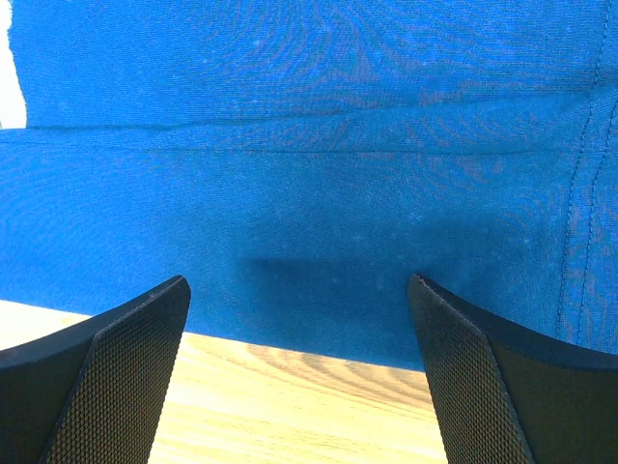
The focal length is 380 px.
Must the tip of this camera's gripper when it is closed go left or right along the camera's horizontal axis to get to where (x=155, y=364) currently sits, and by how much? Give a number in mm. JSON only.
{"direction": "left", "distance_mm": 42}

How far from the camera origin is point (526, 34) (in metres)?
0.119

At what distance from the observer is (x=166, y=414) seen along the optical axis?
0.222 m

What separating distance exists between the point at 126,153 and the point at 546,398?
0.185m

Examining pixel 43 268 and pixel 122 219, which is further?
pixel 43 268

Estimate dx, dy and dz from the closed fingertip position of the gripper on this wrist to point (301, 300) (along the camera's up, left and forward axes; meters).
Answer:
(-0.010, -0.002, 0.023)

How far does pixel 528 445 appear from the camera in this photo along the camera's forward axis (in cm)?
6.8

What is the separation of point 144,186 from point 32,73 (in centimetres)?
7.8

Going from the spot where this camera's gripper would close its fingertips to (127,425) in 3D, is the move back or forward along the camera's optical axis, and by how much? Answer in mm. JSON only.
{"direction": "back", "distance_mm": 50}

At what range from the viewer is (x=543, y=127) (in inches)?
4.91

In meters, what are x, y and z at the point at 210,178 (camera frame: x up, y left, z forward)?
(0.025, 0.045, 0.169)

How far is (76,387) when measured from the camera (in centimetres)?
7.9

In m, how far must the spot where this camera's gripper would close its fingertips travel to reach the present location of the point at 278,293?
0.028

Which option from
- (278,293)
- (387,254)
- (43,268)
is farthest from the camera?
(43,268)

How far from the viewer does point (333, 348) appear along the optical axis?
6.83 inches

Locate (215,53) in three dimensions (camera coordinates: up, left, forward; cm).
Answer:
(7.3, 3.9, 15.3)

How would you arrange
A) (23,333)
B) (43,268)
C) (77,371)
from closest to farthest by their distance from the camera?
(77,371) → (43,268) → (23,333)

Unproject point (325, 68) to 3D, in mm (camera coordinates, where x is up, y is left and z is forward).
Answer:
(62, -5, 141)

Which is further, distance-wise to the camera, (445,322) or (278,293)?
(278,293)

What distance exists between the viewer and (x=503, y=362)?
0.245ft

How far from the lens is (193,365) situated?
20.4 centimetres

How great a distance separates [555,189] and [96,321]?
14.9 cm

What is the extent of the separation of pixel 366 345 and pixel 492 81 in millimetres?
115

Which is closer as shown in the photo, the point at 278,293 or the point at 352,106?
the point at 352,106

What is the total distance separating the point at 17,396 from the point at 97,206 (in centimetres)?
15.0

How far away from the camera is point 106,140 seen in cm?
18.0

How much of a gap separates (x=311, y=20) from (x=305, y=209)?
0.234 feet
